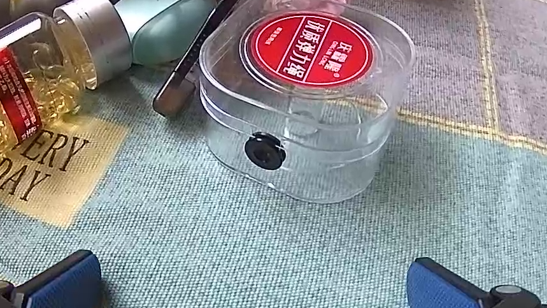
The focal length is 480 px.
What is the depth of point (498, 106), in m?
0.210
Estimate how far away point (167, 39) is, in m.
0.212
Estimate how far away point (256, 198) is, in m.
0.174
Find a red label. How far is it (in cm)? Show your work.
Location: (304, 49)
Edge pixels: (249, 50), (372, 50)
Size in pixels = 372 - 249 = 123 px
Actual size ~ 4.5 cm
Distance from the camera = focal length * actual size / size in pixels = 480 * 4.5 / 123 = 17.6 cm
